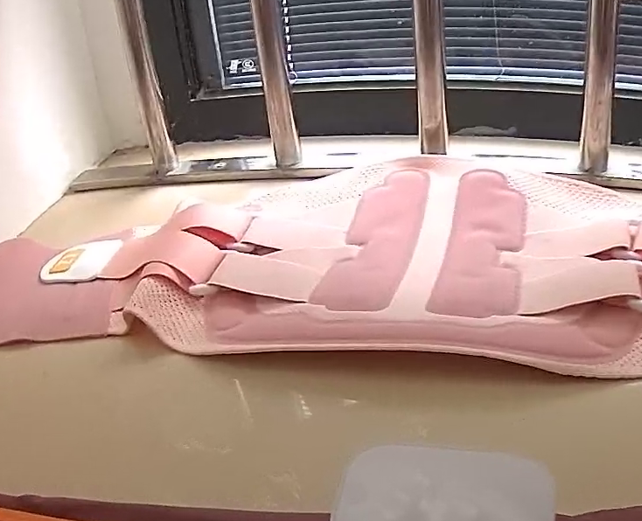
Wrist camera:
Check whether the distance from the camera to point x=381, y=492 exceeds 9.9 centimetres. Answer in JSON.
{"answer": true}
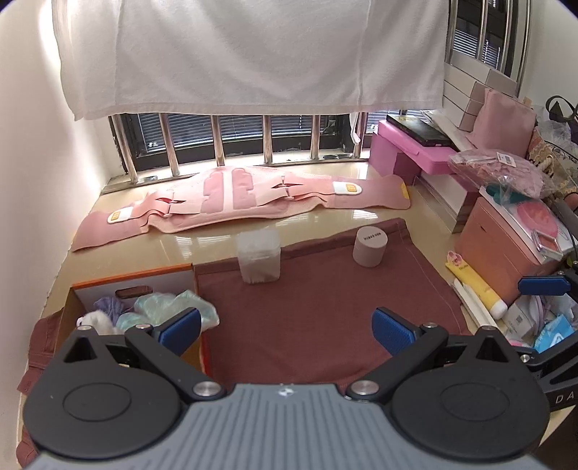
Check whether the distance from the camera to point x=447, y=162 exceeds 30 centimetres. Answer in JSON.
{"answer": true}
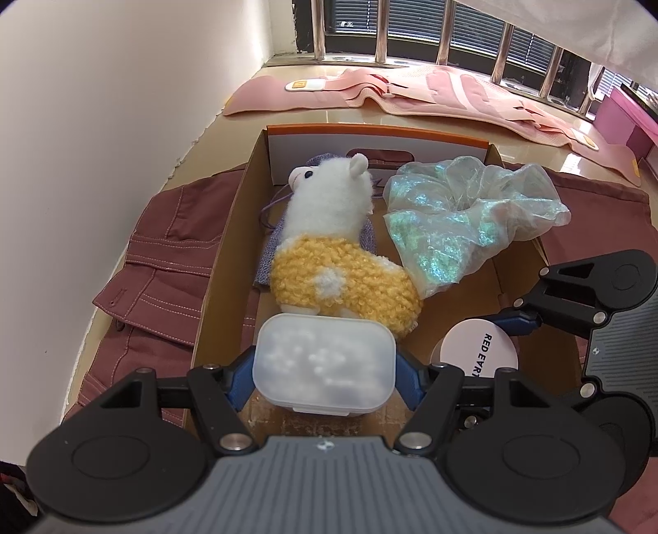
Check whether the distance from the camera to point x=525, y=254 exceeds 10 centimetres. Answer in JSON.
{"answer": true}
